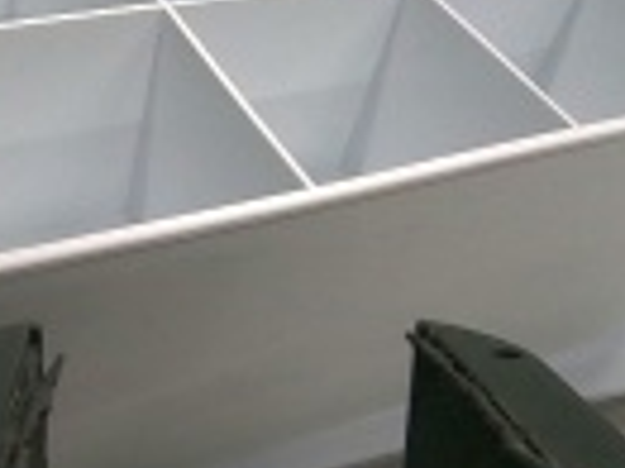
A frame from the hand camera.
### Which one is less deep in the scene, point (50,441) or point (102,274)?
point (102,274)

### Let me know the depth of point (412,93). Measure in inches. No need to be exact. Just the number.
10

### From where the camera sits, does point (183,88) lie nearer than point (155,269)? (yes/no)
No.

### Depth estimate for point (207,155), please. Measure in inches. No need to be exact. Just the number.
8

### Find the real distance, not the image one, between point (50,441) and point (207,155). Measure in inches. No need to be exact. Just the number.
3

